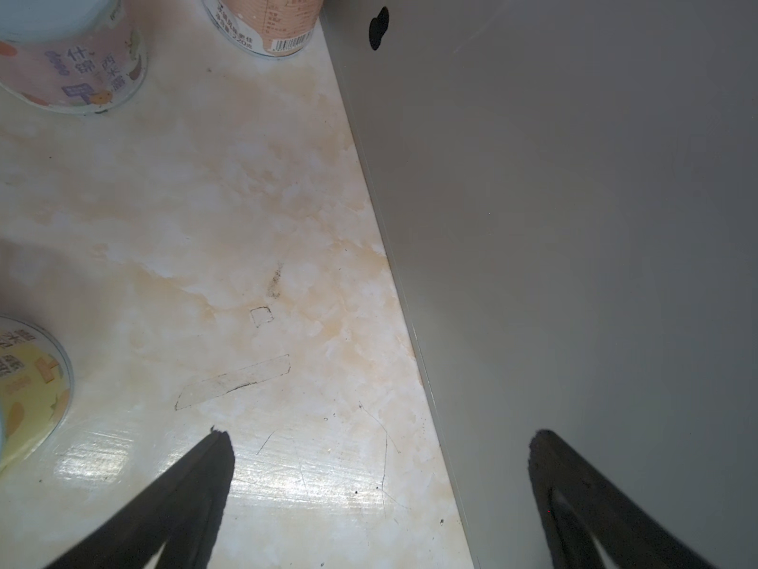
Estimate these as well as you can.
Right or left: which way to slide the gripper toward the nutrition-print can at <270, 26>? To bring the tool in line with the nutrition-print can at <270, 26>, nudge it left.
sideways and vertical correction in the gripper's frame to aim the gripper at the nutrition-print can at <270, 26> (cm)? In the tool frame, pointing the fingers straight at the nutrition-print can at <270, 26> calls for a shift of 6.2 cm left and 12.4 cm up.
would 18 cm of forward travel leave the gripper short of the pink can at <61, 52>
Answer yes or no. no
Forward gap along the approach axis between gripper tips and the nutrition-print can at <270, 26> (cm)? The fingertips would come level with the nutrition-print can at <270, 26> after a forward move of 17.1 cm.
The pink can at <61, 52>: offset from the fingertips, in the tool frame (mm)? Measured from the fingertips in the tool frame, the pink can at <61, 52> lies 130 mm left, 104 mm up and 96 mm forward.
